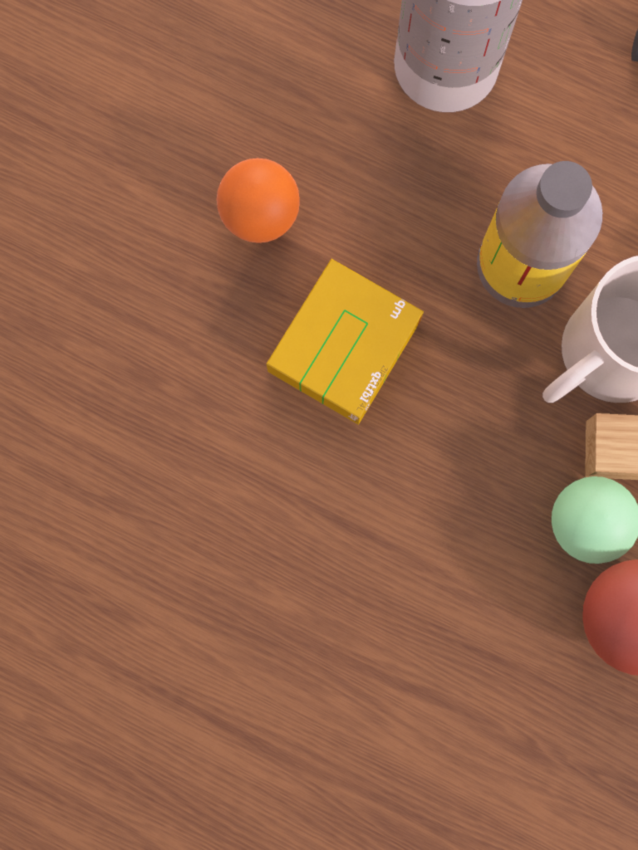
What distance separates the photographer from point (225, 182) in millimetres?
805

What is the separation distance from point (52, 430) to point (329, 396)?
0.631ft

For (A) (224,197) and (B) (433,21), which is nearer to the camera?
(B) (433,21)

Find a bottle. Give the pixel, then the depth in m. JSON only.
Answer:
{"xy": [539, 233], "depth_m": 0.719}

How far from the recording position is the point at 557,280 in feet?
2.566

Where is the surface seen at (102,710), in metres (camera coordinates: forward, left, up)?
(0.793, 0.143, -0.189)

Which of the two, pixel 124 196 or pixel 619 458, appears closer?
pixel 619 458

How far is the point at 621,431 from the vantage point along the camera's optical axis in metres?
0.792

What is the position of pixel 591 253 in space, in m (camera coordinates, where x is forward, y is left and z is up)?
(0.845, -0.192, 0.121)

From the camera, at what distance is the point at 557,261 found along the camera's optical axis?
733 mm

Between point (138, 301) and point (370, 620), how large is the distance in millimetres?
273

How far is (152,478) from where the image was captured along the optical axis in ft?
2.685

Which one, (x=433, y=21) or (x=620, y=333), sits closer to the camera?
(x=433, y=21)

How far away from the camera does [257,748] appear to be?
78.9 centimetres

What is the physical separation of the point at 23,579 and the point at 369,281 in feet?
1.009

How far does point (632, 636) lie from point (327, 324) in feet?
0.920

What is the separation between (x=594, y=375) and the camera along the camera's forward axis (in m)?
0.788

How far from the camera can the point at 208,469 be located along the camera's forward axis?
819 mm
